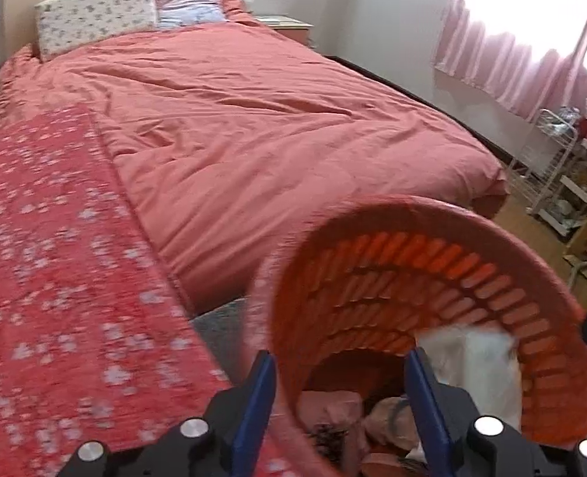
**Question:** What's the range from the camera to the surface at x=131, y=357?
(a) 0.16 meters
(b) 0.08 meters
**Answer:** a

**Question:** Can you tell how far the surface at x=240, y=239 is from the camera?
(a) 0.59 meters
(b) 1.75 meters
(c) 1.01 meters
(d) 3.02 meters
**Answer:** a

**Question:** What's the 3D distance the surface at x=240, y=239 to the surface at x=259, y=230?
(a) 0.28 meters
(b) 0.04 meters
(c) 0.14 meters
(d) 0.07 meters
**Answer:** b

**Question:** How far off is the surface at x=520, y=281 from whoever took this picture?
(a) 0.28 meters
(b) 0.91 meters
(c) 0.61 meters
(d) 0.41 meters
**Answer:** a

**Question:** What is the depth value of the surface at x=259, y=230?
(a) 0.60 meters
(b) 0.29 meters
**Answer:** a

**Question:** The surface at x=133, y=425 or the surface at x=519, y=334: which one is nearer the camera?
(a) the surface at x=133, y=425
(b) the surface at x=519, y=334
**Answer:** a

